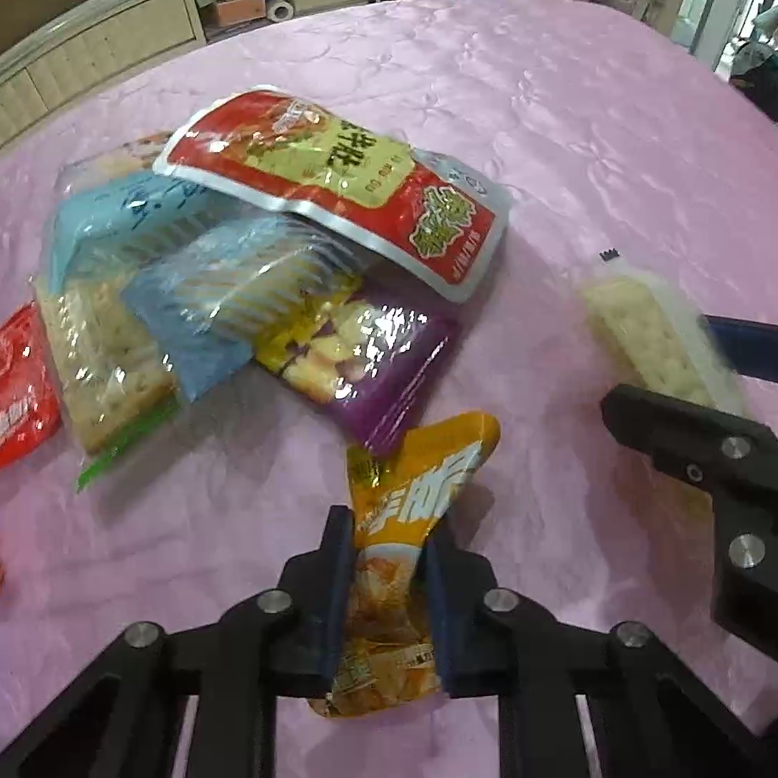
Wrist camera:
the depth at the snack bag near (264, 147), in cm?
About 14.1 cm
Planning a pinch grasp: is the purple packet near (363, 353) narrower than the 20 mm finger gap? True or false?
False
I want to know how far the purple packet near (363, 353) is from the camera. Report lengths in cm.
About 13.5 cm
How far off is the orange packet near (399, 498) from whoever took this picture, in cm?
About 11.7 cm
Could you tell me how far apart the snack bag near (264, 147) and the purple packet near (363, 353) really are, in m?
About 0.091 m
